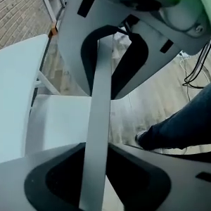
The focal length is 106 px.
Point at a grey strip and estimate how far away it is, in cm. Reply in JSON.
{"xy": [98, 106], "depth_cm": 9.9}
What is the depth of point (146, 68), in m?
0.087
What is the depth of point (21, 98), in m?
0.220
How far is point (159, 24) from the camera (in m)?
0.056
